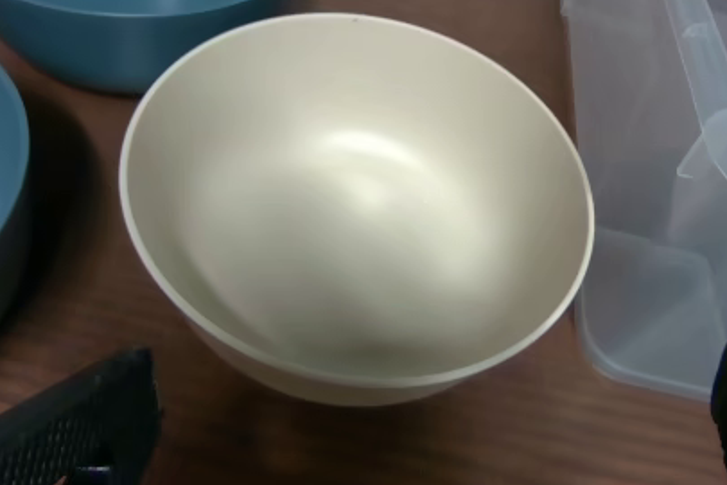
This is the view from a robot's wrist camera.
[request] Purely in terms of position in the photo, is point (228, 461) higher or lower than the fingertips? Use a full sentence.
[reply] In the photo, point (228, 461) appears lower than the fingertips.
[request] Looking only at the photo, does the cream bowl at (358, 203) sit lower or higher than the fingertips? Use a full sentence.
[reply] The cream bowl at (358, 203) is higher in the photo.
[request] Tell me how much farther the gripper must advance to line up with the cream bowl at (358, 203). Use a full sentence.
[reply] Projected onto the approach axis, the distance from the fingertips to the cream bowl at (358, 203) comes to 169mm.
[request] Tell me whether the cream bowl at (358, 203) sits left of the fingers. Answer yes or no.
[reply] Yes.
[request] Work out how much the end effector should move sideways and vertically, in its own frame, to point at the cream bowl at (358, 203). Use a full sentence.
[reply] The in-plane displacement from the gripper axis to the cream bowl at (358, 203) amounts to 30mm to the left and 64mm down.
